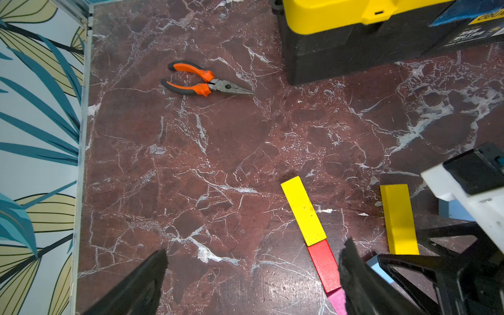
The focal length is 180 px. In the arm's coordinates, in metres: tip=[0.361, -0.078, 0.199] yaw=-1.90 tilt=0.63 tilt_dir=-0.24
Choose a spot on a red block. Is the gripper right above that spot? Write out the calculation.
Red block: at (321, 253)
Spot straight below the gripper: (259, 211)
Offset right in the picture ≈ 0.086 m
Offset up in the picture ≈ -0.051 m
Picture right, in the arm's axes = (cos(yaw), sin(yaw)) = (cos(-1.90), sin(-1.90)) = (-0.323, -0.946)
Picture up, in the arm's axes = (-sin(yaw), cos(yaw)) = (0.946, -0.323)
Move = offset right * picture right + offset up * picture up = 0.086 * (-0.323, -0.946) + (-0.051) * (0.946, -0.323) = (-0.076, -0.065) m
Goal = tip + move = (0.361, -0.078) + (-0.076, -0.065) = (0.285, -0.143) m
Distance to move = sqrt((-0.076)^2 + (-0.065)^2) = 0.100 m
Lined up (within 0.02 m)? 0.100 >= 0.02, so no
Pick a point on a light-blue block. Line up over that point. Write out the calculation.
Light-blue block: at (452, 210)
Spot straight below the gripper: (259, 211)
Offset right in the picture ≈ 0.260 m
Offset up in the picture ≈ 0.005 m
Picture right, in the arm's axes = (cos(yaw), sin(yaw)) = (cos(-1.90), sin(-1.90)) = (-0.323, -0.946)
Picture up, in the arm's axes = (-sin(yaw), cos(yaw)) = (0.946, -0.323)
Move = offset right * picture right + offset up * picture up = 0.260 * (-0.323, -0.946) + 0.005 * (0.946, -0.323) = (-0.079, -0.248) m
Goal = tip + move = (0.361, -0.078) + (-0.079, -0.248) = (0.282, -0.326) m
Distance to move = sqrt((-0.079)^2 + (-0.248)^2) = 0.260 m
Lined up before moving (within 0.02 m)? 0.260 >= 0.02, so no
